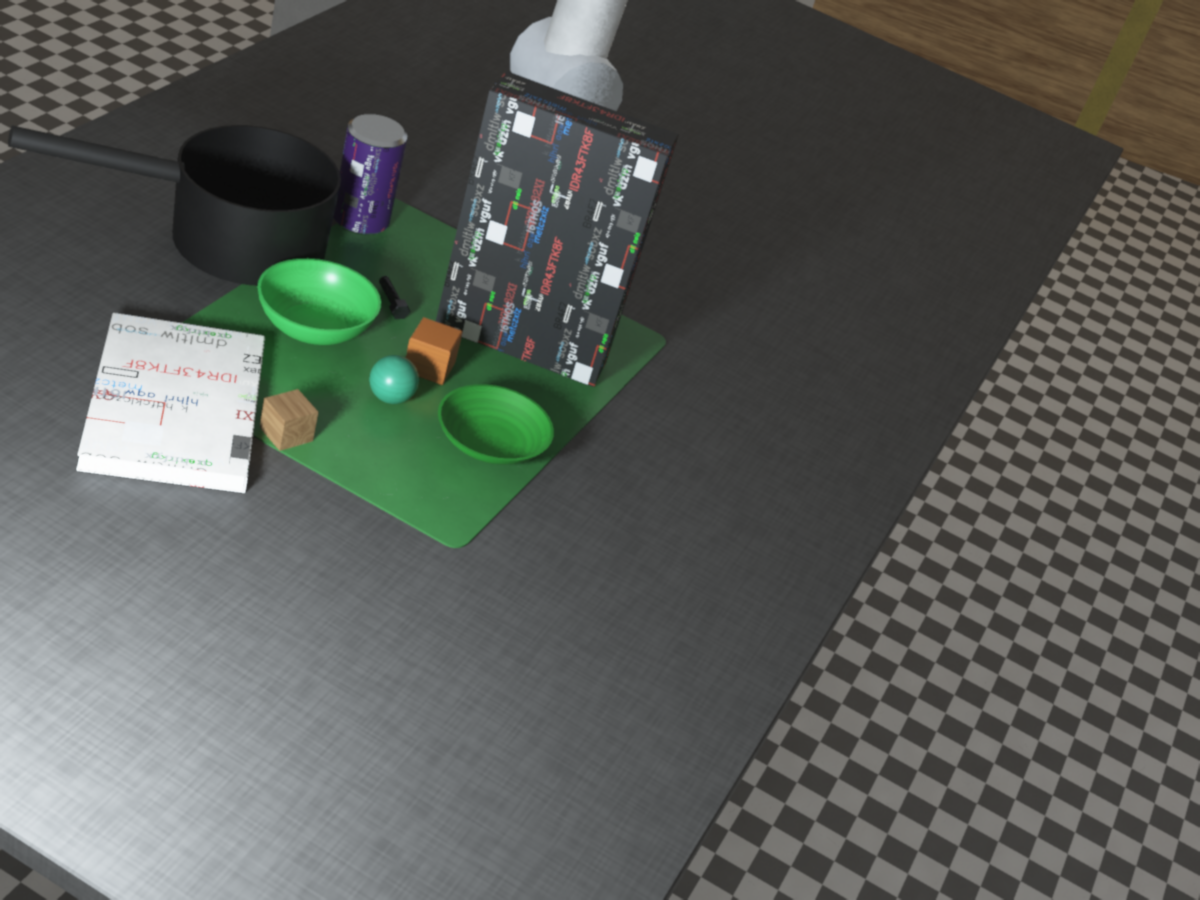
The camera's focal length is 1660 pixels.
**Which one is deeper in the image, the can at <369, 174> or the book at <173, 404>?**
the can

**Is the spot at <398, 230> at a shallower depth than the spot at <1099, 452>? (yes/no)**
yes

**Is it the spot at <1195, 526> or the bolt at <395, 301> that's closer to the camera?**
the bolt at <395, 301>

